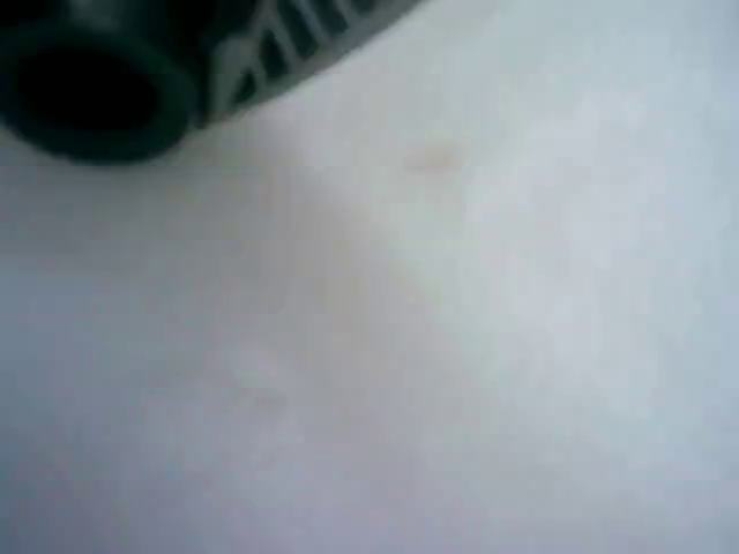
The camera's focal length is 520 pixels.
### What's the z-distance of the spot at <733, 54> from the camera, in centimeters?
11.2 centimeters from the camera.

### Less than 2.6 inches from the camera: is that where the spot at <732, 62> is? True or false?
False.

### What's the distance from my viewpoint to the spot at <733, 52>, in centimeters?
I'd estimate 11.2 centimeters.

